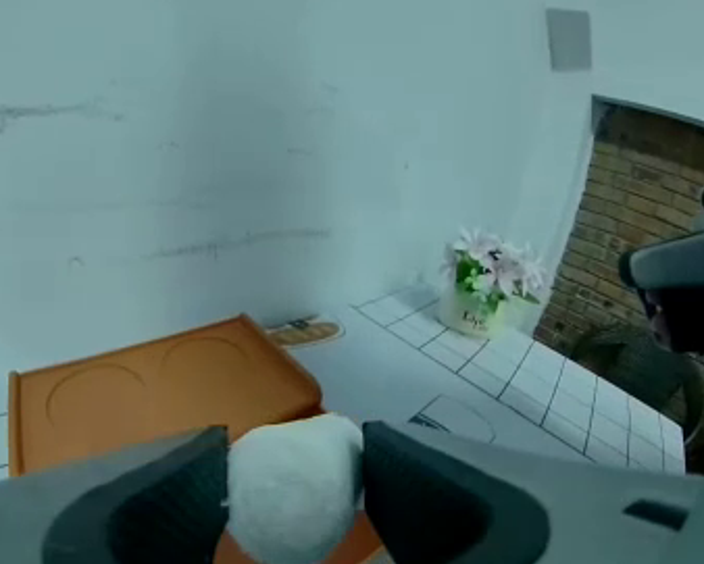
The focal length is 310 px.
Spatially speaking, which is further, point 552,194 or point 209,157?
point 552,194

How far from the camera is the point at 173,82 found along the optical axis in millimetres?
244

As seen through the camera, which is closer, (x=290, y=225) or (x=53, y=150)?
(x=53, y=150)

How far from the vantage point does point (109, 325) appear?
0.950 ft

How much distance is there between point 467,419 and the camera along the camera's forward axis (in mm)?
376

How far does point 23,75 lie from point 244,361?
1.099ft

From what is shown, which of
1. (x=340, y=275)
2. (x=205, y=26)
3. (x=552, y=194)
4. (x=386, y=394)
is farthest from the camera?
(x=552, y=194)

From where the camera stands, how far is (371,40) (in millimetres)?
393

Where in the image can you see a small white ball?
(292, 500)

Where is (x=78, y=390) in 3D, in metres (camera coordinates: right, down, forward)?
(-0.220, 0.093, 0.191)

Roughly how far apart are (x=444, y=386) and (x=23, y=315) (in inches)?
20.38

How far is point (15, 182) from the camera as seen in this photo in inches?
6.80

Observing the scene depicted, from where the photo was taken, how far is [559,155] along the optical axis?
104.3 cm

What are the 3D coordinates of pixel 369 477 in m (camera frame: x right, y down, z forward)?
(0.007, 0.062, 0.092)

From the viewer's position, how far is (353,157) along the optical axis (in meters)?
0.459

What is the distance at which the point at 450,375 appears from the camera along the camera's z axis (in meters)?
0.452

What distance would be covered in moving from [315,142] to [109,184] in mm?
262

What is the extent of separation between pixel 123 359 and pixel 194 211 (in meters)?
0.177
